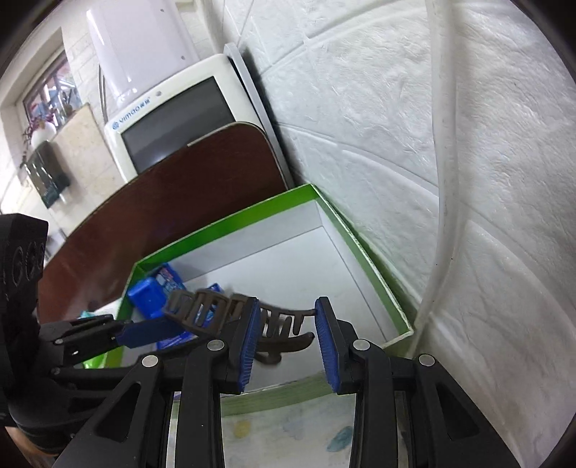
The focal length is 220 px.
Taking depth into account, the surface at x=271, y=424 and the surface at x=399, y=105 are 0.22 meters apart.
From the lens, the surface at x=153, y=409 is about 0.04 meters away.
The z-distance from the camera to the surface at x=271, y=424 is 0.14 meters.
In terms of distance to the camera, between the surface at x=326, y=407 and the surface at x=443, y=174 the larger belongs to the surface at x=326, y=407.
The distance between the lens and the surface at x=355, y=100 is 0.09 meters.
